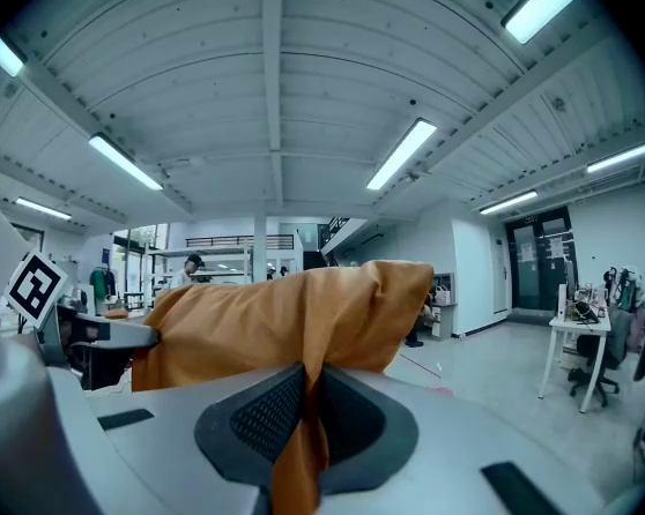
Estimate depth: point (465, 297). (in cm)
289.1 centimeters
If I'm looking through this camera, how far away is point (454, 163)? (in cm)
211.8 centimeters
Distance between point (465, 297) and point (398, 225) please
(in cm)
247.2 centimeters
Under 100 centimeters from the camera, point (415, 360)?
no
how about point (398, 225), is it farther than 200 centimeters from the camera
yes
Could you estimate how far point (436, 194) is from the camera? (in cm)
309.6 centimeters
